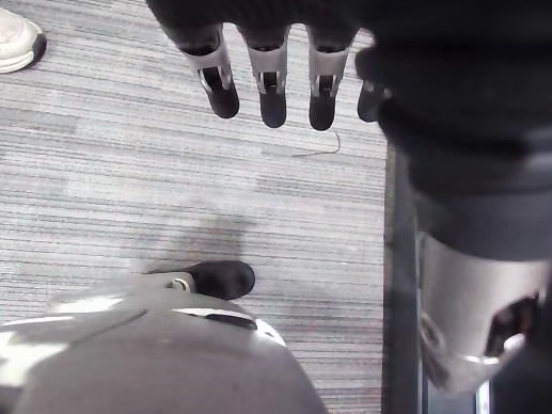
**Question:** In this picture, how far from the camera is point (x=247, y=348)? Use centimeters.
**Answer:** Point (x=247, y=348) sits about 14.8 cm away.

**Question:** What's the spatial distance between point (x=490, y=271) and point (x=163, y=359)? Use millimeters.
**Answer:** About 108 mm apart.

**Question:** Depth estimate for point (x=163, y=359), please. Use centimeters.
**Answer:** About 12.0 cm.

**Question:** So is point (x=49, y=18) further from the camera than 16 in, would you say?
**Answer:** Yes

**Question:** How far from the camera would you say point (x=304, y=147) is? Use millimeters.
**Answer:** That's 596 mm.

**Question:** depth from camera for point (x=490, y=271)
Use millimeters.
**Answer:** 69 mm.

